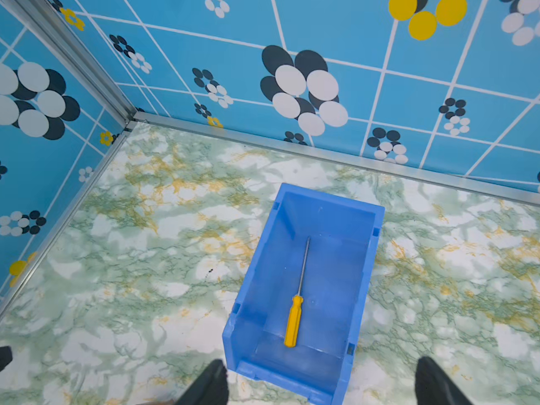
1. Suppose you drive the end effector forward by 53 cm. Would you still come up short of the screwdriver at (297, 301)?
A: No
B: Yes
A
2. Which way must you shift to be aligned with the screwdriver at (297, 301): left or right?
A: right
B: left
B
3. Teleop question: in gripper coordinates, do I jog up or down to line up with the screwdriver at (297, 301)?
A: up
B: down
B
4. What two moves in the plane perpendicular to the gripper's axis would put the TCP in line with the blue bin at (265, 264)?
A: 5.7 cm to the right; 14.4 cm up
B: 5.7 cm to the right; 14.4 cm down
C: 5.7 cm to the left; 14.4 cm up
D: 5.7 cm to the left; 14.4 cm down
D
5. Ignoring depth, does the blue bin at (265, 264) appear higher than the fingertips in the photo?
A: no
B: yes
B
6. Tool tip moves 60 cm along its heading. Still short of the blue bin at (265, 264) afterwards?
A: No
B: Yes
A
